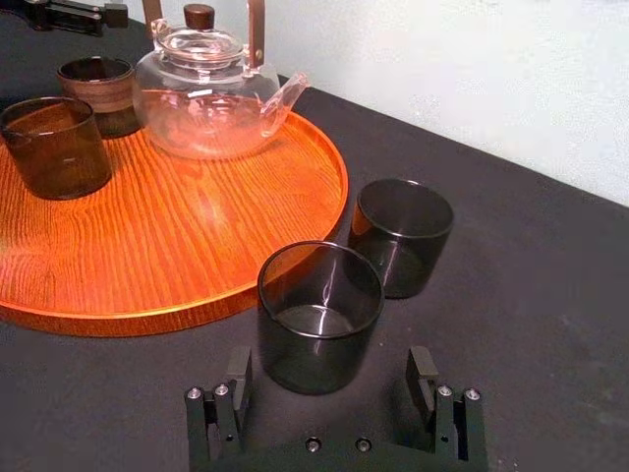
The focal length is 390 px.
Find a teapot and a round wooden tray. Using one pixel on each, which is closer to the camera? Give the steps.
Teapot: at (210, 100), depth ≈ 33.8 cm
Round wooden tray: at (162, 251), depth ≈ 28.0 cm
Compare the depths: 28.0 < 33.8
Closer to the camera: round wooden tray
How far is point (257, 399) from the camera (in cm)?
20.9
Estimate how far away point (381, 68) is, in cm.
48.5
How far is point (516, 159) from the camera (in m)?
0.442
